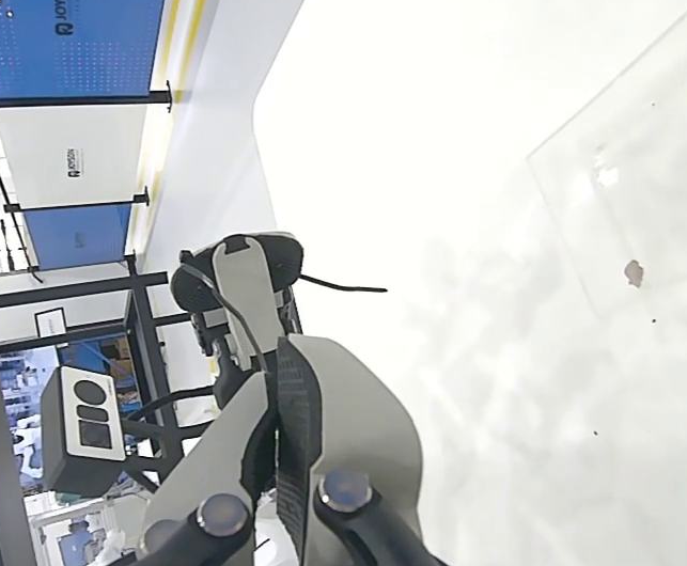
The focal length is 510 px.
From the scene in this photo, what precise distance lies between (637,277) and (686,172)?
5.7 centimetres

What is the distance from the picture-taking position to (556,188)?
1.058 feet

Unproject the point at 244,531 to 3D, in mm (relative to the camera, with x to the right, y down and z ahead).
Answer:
(-17, 42, 80)

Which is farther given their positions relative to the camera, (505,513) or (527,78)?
(505,513)

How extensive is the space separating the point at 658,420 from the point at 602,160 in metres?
0.143

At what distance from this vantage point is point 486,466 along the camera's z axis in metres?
0.403

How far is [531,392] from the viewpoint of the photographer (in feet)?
1.168

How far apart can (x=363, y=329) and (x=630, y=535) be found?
30.5cm

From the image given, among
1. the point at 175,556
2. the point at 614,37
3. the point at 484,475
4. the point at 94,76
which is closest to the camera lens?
the point at 175,556

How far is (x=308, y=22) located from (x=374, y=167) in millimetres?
190

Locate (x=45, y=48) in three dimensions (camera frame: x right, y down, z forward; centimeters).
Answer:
(-137.0, -106.7, 228.5)

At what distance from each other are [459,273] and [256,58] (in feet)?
6.560

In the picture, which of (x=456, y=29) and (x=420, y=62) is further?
(x=420, y=62)

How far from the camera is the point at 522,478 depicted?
370 millimetres

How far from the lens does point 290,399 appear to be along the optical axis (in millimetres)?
113

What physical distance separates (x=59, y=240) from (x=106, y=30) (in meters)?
2.253

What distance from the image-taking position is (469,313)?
0.404 metres

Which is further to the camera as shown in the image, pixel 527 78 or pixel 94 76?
pixel 94 76

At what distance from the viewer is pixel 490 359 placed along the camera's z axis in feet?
1.275

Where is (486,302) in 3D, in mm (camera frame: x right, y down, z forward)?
(102, 18, 387)

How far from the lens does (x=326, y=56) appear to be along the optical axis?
0.531 metres

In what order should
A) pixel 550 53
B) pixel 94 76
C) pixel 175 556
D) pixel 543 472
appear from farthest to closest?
pixel 94 76 → pixel 543 472 → pixel 550 53 → pixel 175 556

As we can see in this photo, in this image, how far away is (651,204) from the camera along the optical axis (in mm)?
273
